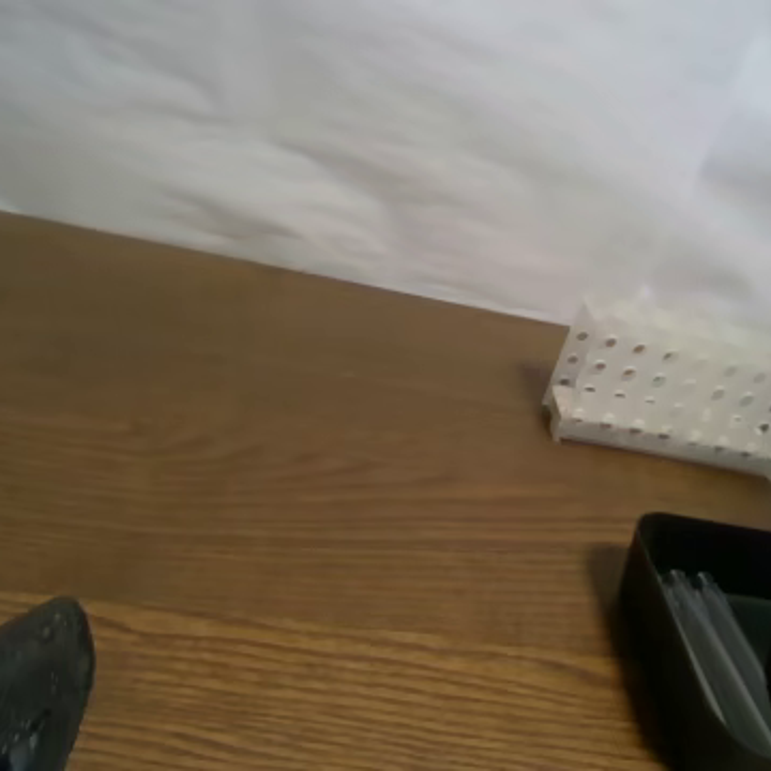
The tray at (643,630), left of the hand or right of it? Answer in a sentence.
To bring the tool in line with the tray at (643,630), nudge it right.
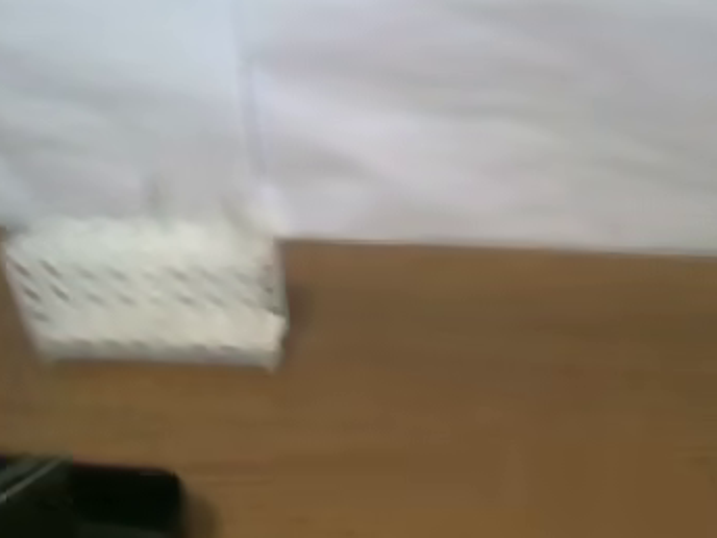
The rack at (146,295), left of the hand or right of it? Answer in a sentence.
To bring the tool in line with the rack at (146,295), nudge it left.
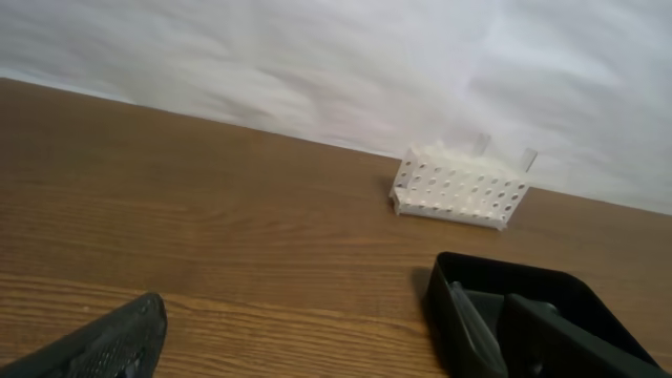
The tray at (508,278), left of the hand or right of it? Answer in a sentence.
To bring the tool in line with the tray at (508,278), nudge it right.
